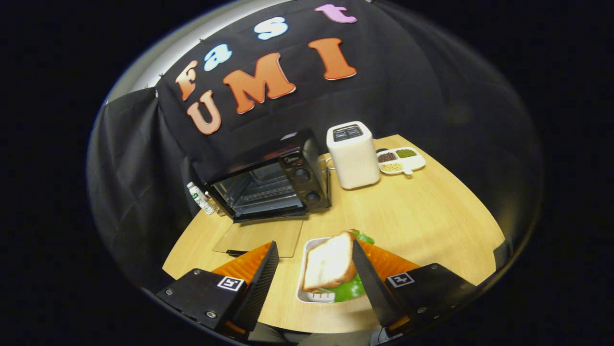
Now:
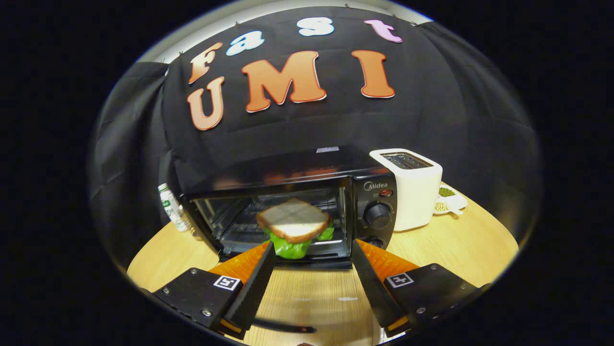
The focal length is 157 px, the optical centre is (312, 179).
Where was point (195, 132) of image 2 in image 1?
[203, 137]
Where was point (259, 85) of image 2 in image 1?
[241, 91]
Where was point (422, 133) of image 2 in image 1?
[393, 101]
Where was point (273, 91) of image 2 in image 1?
[253, 93]
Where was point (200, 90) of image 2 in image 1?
[195, 104]
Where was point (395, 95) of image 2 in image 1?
[357, 73]
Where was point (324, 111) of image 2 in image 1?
[298, 100]
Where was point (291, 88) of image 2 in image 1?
[266, 88]
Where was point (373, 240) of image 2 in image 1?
[310, 193]
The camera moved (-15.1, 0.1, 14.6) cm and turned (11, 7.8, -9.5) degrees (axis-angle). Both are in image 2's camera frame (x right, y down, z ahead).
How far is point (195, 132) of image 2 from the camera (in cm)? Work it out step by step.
Same point in image 1: (203, 137)
Lens distortion: too large to triangulate
Depth: about 64.5 cm
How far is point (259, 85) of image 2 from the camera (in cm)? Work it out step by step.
Same point in image 1: (241, 91)
Lens distortion: too large to triangulate
Depth: about 54.4 cm
